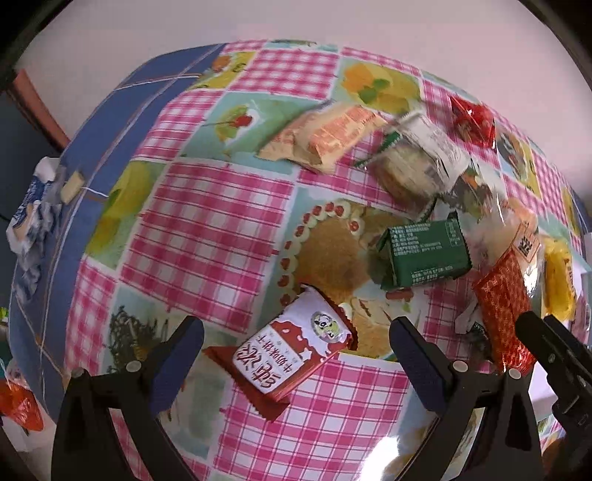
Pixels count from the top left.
**Which would the camera see as farther away: the point at column 242, row 387 or the point at column 105, row 310?**
the point at column 105, row 310

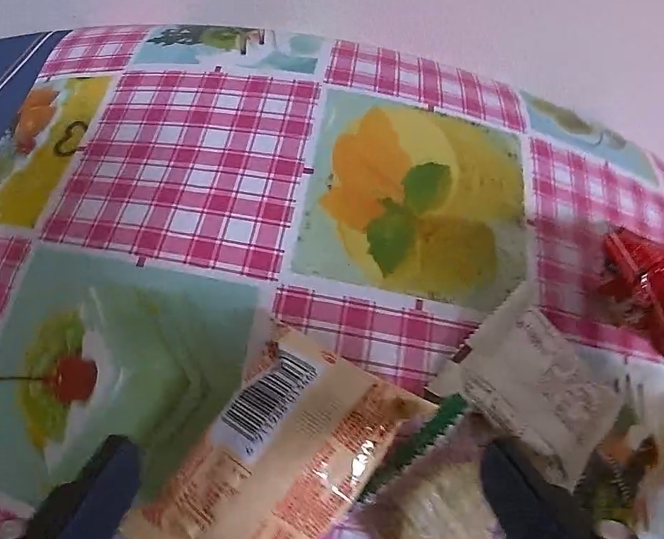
**Which would the camera see as farther away: the point at column 629, row 206 or the point at column 30, row 431?**
the point at column 629, row 206

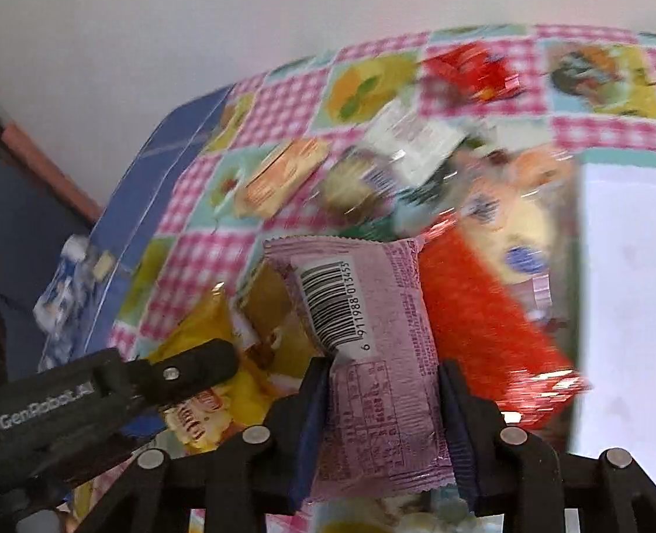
**Which would the camera see as farther away: the point at column 527, row 255 or the point at column 218, row 140?**
the point at column 218, row 140

